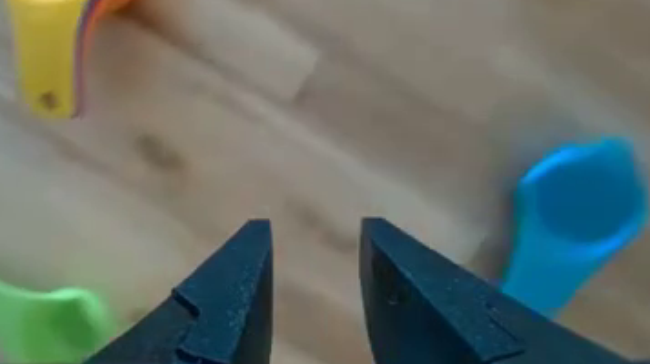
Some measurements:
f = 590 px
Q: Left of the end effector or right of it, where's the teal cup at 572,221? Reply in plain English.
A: Measured against the claw, the teal cup at 572,221 lies right.
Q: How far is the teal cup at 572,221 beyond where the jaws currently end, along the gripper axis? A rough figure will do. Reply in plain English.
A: For the fingertips to be even with the teal cup at 572,221, the arm must advance 19 cm.
